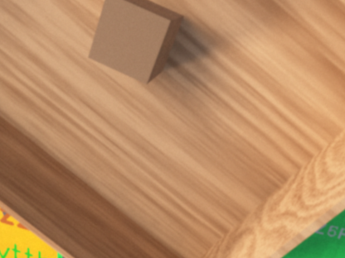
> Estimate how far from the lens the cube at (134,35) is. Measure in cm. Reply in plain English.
Approximately 16.6 centimetres.
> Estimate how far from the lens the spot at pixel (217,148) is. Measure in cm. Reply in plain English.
Approximately 20.6 centimetres.
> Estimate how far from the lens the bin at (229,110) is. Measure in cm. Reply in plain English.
Approximately 19.8 centimetres.
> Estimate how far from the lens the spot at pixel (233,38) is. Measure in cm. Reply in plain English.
Approximately 18.6 centimetres.
